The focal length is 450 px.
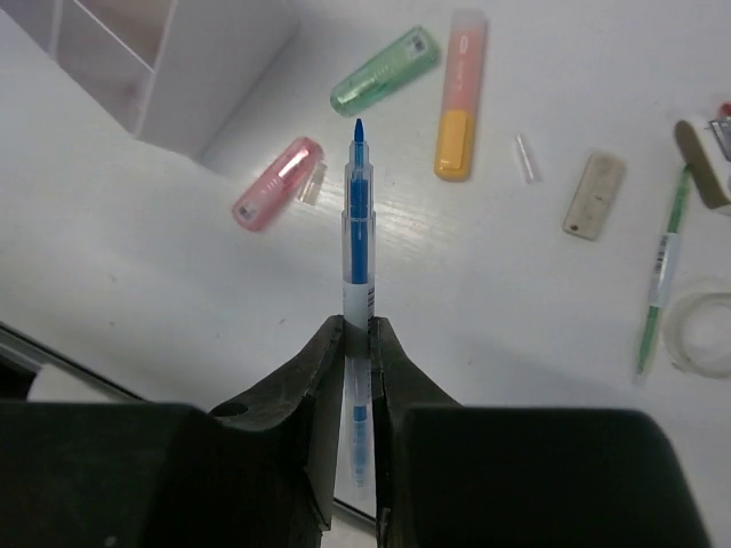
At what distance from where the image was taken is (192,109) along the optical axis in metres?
0.319

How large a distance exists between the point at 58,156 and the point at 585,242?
44.9 centimetres

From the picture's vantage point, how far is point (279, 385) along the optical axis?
0.288 feet

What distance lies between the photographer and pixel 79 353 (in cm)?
39.7

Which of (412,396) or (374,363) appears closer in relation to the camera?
(412,396)

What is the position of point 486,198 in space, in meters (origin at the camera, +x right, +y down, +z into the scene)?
(0.078, -0.051, 0.315)

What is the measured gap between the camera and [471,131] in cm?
30.9

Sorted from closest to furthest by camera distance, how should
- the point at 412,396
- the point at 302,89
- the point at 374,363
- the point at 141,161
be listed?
the point at 412,396 → the point at 374,363 → the point at 302,89 → the point at 141,161

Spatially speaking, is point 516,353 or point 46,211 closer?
point 516,353

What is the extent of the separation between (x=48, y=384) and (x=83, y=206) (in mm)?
163

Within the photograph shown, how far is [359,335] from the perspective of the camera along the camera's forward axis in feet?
0.425

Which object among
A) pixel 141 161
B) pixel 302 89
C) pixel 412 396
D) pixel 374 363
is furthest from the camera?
pixel 141 161

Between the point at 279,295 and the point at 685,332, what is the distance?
0.929ft

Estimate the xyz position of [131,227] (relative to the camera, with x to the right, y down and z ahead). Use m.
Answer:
(-0.210, -0.037, 0.384)

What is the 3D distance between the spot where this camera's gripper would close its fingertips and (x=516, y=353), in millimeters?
195

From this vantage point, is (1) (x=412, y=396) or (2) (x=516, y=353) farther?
(2) (x=516, y=353)

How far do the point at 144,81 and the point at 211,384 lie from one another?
0.260 metres

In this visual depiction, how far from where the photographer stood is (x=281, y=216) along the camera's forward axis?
351mm

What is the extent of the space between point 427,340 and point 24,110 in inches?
16.68

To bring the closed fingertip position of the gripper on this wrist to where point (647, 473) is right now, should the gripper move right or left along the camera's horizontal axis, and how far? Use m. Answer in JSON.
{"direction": "right", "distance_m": 0.025}

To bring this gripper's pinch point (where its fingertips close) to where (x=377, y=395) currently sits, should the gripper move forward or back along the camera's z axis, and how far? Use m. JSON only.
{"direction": "back", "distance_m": 0.064}

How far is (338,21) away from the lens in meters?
0.342

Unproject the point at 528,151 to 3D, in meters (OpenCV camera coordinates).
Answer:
(0.106, -0.083, 0.308)

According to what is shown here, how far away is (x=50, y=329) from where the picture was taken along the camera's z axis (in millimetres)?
405

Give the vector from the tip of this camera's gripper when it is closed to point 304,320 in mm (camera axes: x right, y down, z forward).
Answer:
(-49, 19, 197)

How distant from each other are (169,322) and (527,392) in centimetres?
28.8

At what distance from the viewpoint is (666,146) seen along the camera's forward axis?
0.288 metres
